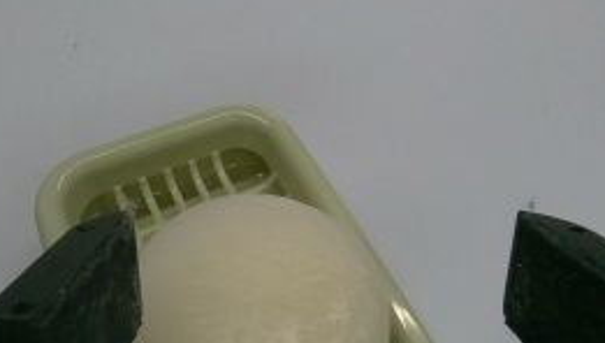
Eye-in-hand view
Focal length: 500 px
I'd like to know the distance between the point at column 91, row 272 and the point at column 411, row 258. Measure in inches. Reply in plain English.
The direct distance between the point at column 91, row 272 and the point at column 411, row 258 works out to 5.2 inches.
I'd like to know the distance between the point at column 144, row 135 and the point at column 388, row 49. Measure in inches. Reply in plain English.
The direct distance between the point at column 144, row 135 and the point at column 388, row 49 works out to 5.3 inches.
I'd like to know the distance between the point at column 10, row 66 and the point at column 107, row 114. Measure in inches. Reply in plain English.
The direct distance between the point at column 10, row 66 and the point at column 107, row 114 works out to 2.0 inches.
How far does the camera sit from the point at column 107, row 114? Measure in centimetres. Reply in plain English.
Along the camera's viewing axis, the point at column 107, row 114 is 20.3 centimetres out.
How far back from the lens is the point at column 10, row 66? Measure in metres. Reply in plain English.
The point at column 10, row 66 sits 0.211 metres from the camera.
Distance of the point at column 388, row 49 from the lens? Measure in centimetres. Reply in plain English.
The point at column 388, row 49 has a depth from the camera of 24.7 centimetres.
